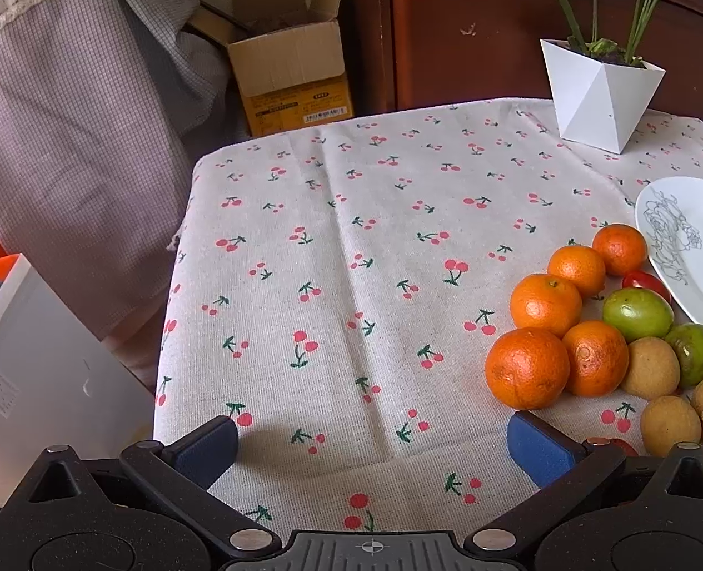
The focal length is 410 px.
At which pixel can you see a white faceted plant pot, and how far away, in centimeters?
(598,96), 26.8 centimeters

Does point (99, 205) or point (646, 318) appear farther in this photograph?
point (99, 205)

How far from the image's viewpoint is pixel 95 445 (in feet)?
1.003

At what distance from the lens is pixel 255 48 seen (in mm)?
407

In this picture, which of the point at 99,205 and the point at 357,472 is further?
the point at 99,205

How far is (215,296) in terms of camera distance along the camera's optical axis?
212mm

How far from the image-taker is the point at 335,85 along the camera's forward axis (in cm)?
47.0

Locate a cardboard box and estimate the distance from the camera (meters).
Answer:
(290,73), 0.431 meters

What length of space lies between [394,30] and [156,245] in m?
0.339

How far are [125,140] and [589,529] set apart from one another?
45.3 cm

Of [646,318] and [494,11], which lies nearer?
[646,318]

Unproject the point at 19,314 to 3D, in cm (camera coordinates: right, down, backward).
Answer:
(-24.8, 1.6, -23.6)

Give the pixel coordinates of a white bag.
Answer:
(1, 356)

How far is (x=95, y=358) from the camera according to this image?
316 mm

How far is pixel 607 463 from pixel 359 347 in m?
0.122

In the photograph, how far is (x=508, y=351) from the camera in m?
0.145

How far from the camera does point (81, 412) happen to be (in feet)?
0.968

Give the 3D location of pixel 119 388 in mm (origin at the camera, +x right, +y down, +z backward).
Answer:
(-223, 93, -345)

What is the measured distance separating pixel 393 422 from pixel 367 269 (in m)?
0.087

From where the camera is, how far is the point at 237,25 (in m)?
0.602
